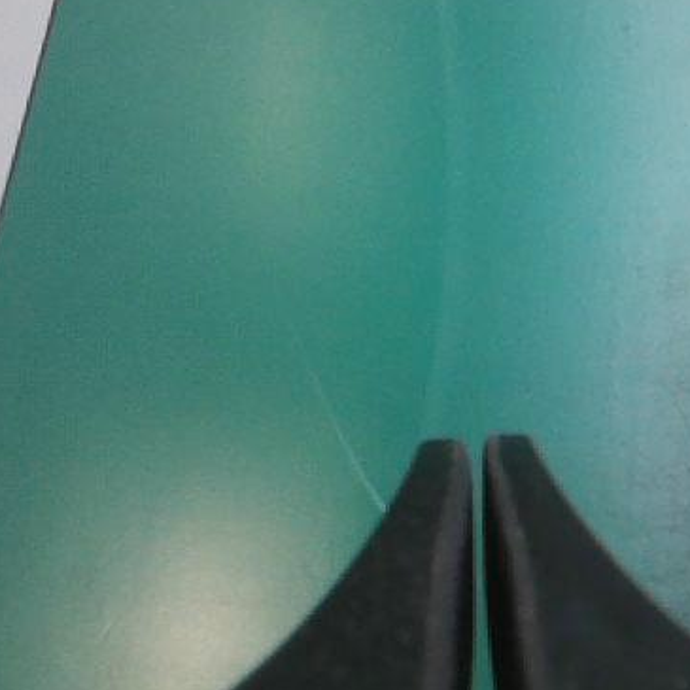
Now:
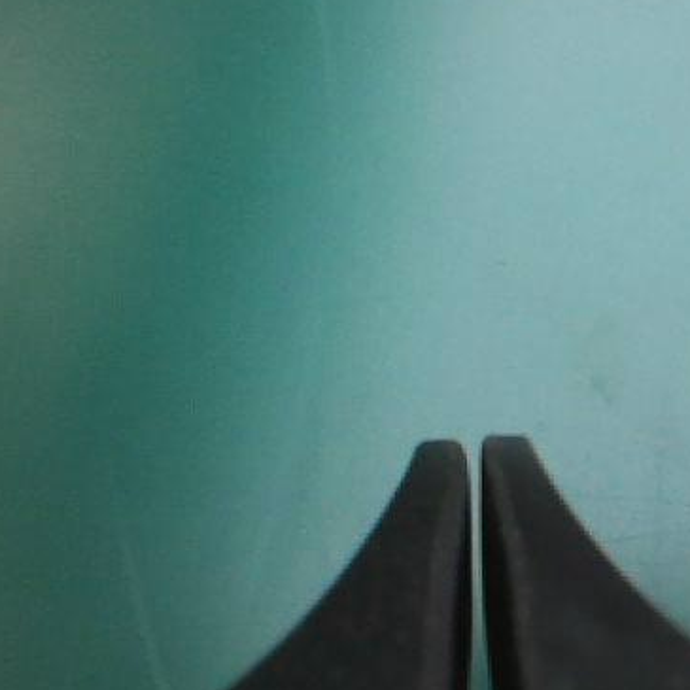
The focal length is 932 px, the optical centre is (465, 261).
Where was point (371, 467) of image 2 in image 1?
[518, 260]
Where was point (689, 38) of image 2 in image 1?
out of view
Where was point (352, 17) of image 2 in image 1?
out of view
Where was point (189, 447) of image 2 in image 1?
[345, 270]
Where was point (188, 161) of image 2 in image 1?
[300, 6]
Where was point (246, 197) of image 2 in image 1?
[359, 26]
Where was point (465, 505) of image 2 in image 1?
on the gripper
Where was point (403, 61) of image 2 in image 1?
out of view
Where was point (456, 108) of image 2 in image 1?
out of view
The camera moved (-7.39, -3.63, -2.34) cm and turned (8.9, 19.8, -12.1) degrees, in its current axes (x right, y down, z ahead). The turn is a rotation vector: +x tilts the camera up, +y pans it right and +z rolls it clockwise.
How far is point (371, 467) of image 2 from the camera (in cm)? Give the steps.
Same point in image 1: (518, 260)
Lens distortion: small
With the camera's turn undone = (518, 260) rotated by (-8.9, -19.8, 12.1) degrees = (171, 386)
Shift in x = 171 - 371 = -200 px
Pixels from centre = 171 - 465 = -294 px
Depth = (focal length × move right - pixels from centre × move ahead) / shift = (932 × (-7.39) - (-294) × (-2.34)) / (-200) = (-6887.48 - 687.96) / (-200) = -7575.44 / (-200) = 37.9 cm
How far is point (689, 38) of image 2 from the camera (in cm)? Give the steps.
Same point in image 1: out of view, so can't triangulate
Depth by eye ≈ 52.8 cm
